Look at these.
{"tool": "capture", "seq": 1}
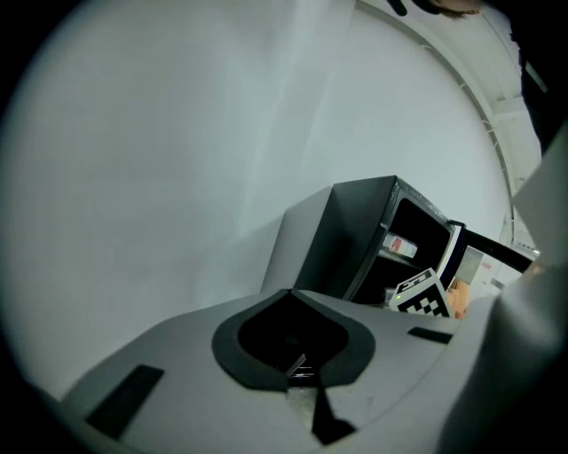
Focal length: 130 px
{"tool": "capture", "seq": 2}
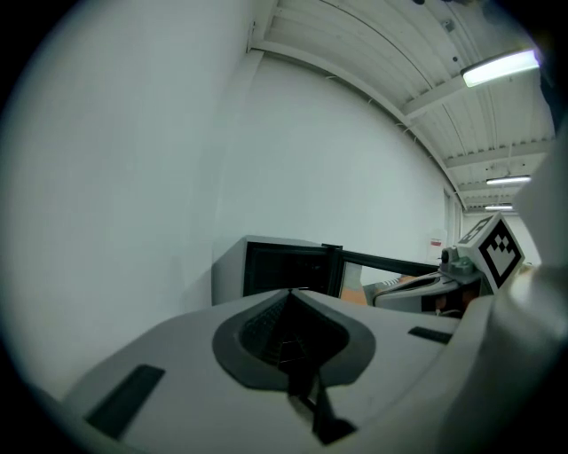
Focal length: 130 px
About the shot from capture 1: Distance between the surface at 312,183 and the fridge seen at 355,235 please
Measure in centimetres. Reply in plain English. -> Estimated: 32.2cm.
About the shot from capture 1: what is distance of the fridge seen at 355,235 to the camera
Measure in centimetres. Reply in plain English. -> I'd estimate 32.0cm.
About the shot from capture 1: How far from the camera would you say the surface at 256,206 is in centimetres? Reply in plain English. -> It's roughly 50.8cm from the lens.
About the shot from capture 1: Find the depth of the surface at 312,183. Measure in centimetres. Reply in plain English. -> 55.7cm or so.
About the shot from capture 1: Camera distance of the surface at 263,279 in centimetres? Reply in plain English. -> It's about 58.6cm away.
